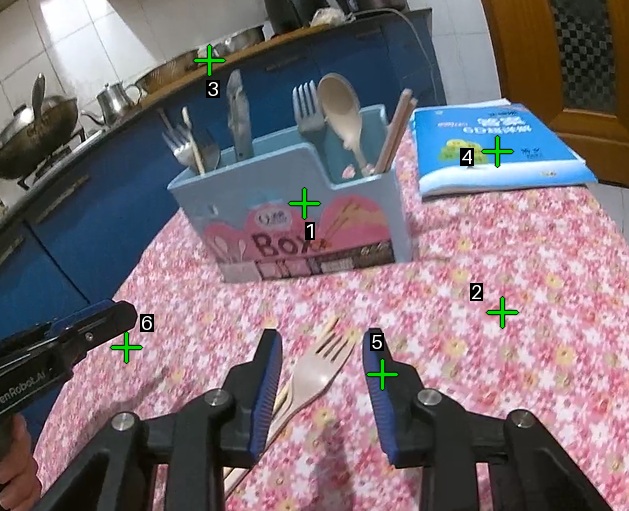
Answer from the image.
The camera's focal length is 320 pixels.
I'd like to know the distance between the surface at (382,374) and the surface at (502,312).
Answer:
13.3 cm.
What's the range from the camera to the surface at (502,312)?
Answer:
17.8 cm.
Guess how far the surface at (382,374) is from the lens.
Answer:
9.0 cm.
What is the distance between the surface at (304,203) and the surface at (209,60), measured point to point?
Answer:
104.1 cm.
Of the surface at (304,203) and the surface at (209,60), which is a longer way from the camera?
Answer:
The surface at (209,60).
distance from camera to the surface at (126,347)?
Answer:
28.6 cm.
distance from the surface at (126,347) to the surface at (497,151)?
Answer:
46.6 cm.
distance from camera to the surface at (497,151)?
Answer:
31.4 cm.
